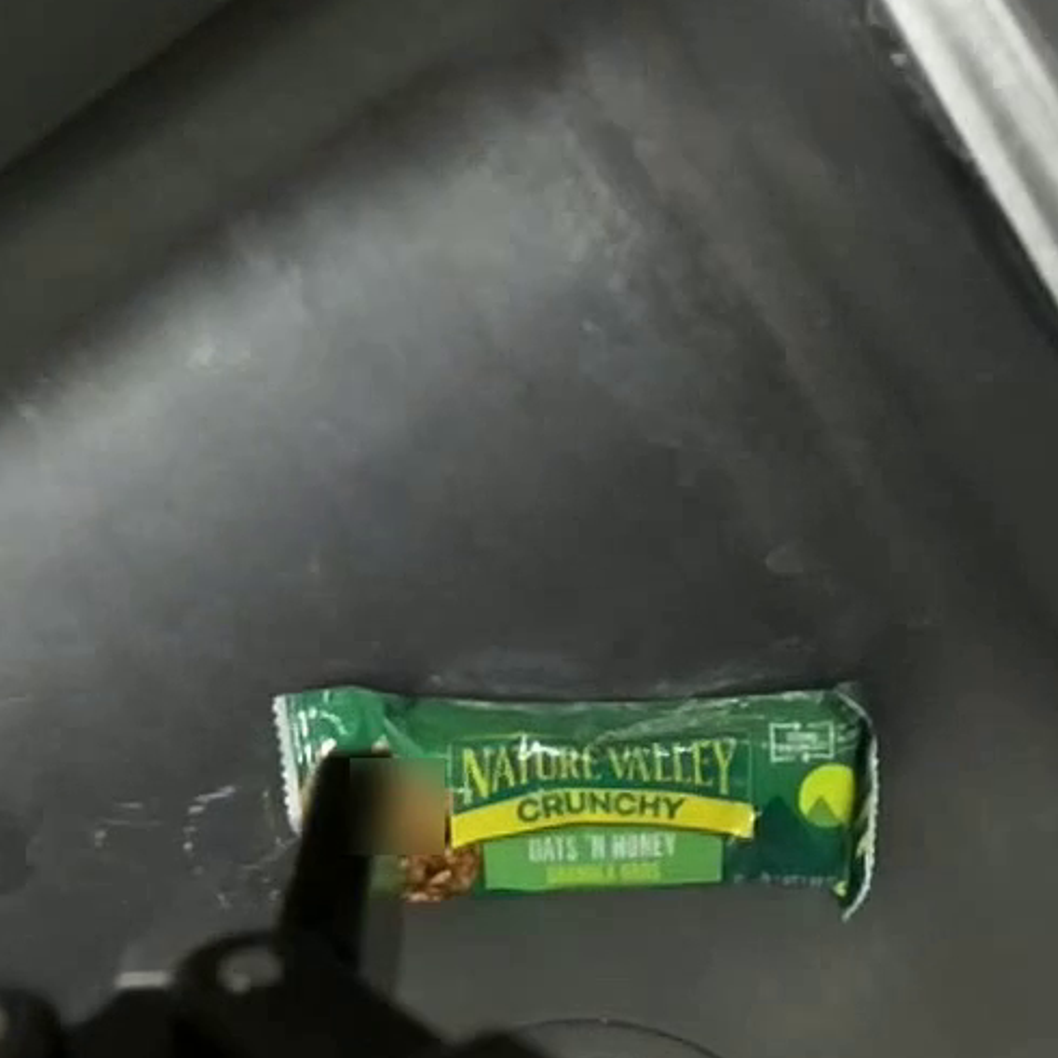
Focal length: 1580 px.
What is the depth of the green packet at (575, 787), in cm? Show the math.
Actual size ≈ 4.1 cm
Edge pixels: (575, 702), (575, 888)
Apparent size = 888 - 702 = 186 px
Distance from the camera = focal length · actual size / apparent size = 1580 · 4.1 / 186 = 34.8 cm
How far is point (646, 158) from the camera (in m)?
0.33
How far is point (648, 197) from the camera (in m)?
0.33
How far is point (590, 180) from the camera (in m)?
0.33
